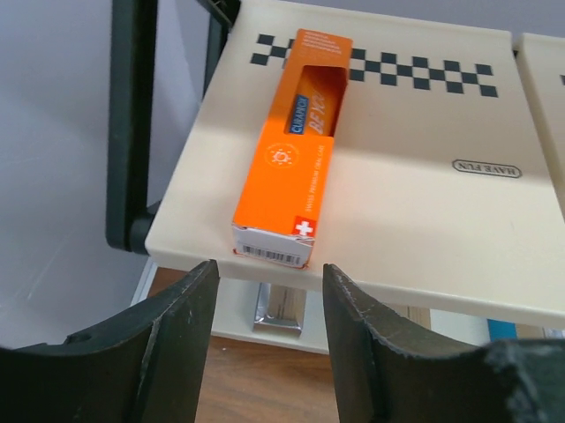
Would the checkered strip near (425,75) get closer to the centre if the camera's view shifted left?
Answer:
no
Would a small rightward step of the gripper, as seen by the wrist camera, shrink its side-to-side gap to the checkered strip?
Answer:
yes
